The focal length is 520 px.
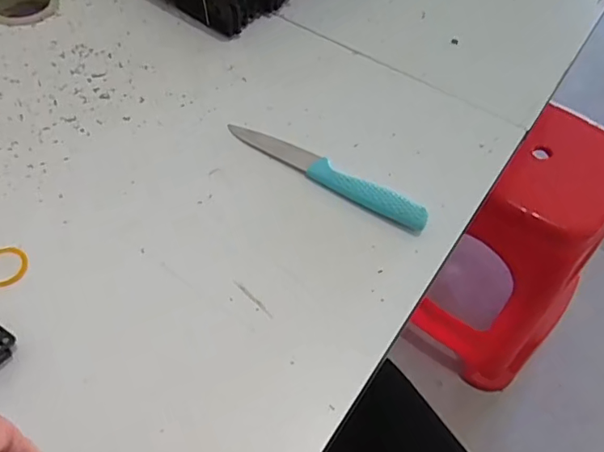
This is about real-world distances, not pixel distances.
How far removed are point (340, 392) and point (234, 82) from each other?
0.302 metres

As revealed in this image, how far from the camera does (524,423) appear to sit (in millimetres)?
1096

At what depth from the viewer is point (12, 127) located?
0.444 metres

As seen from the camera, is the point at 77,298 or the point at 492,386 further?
the point at 492,386

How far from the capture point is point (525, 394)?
110.7cm

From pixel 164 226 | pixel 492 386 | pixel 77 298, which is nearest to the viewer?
pixel 77 298

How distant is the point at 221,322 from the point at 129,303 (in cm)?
6.4

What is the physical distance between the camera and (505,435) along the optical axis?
1100mm

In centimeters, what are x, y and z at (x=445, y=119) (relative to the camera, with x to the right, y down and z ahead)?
(13.0, -9.6, 47.1)

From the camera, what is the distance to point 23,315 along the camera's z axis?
1.121 ft

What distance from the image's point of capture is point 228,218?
0.396m

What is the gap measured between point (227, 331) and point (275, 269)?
2.18 inches

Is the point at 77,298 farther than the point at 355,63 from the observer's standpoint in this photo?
No

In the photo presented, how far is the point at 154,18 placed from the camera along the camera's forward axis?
54.5 cm

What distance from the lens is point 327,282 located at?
1.214 ft

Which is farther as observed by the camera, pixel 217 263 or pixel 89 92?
pixel 89 92

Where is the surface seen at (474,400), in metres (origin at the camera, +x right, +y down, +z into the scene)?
(0.366, 0.372, 1.112)

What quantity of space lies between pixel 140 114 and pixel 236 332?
0.226m

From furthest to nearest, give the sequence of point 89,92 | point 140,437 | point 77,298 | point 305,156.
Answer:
point 89,92, point 305,156, point 77,298, point 140,437

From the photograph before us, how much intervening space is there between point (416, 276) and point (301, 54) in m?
0.266

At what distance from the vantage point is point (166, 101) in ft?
1.541

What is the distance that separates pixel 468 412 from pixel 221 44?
930 millimetres

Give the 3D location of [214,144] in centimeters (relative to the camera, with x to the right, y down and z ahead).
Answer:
(-7.3, -6.9, 44.2)
